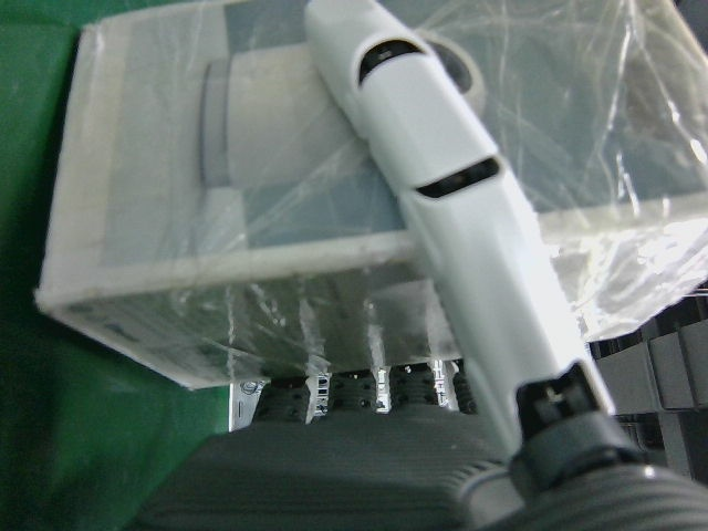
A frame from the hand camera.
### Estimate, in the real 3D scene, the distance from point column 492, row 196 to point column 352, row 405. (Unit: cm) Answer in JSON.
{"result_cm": 9.3}

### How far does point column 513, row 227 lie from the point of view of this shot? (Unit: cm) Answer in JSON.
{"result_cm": 7.6}

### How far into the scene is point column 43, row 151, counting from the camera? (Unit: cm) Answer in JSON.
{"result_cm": 11.6}

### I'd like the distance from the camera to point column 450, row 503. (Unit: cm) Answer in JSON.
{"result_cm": 7.1}

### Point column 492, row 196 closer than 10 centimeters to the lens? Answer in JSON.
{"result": true}

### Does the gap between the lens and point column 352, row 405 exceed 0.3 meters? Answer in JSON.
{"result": false}

